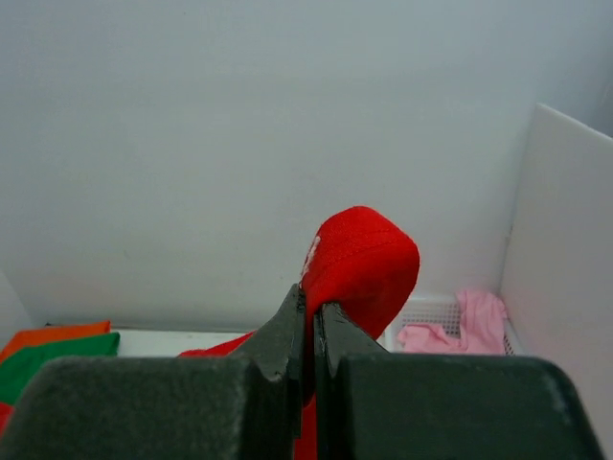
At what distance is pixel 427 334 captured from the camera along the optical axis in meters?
0.862

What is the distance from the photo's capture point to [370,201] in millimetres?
781

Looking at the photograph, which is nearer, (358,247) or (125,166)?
(358,247)

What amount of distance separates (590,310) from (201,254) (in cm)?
75.1

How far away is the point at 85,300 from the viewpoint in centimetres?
100.9

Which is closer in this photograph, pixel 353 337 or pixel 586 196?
pixel 353 337

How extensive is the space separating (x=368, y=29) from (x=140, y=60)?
0.412m

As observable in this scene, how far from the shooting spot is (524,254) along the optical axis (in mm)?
727

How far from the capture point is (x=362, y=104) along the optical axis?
682 mm

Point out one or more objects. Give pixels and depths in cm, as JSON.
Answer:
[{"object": "white lattice basket", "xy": [421, 312], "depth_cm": 89.1}]

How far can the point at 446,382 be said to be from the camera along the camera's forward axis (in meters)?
0.033

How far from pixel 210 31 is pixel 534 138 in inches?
23.86

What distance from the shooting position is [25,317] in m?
1.055

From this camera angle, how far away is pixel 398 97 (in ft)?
2.198

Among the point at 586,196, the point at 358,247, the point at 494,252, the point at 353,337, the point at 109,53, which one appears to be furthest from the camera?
the point at 494,252

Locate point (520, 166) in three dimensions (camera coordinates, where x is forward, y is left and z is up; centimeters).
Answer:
(71.2, -41.1, 14.2)

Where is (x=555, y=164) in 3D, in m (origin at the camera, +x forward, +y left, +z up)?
(0.606, -0.408, 0.125)

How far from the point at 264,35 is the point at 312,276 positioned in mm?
632
